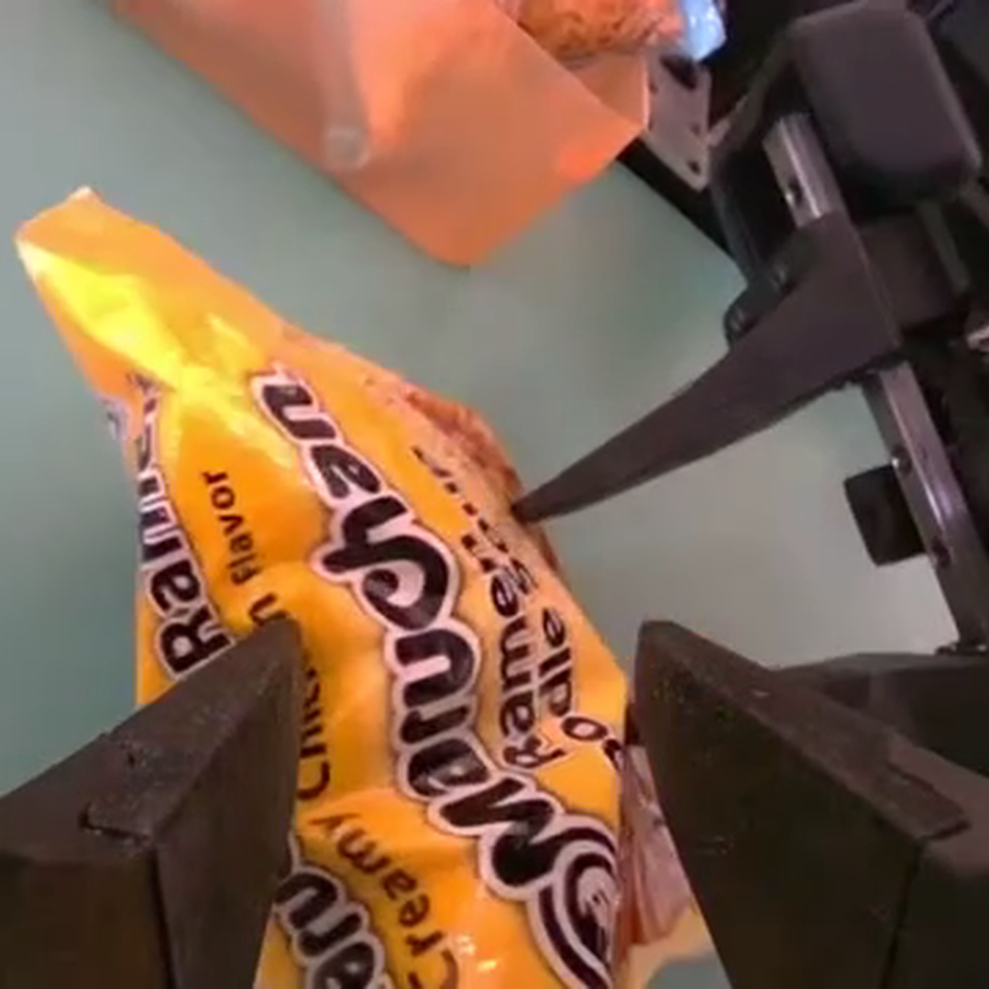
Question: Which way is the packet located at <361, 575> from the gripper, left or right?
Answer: left

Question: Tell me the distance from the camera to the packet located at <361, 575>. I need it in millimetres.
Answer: 103

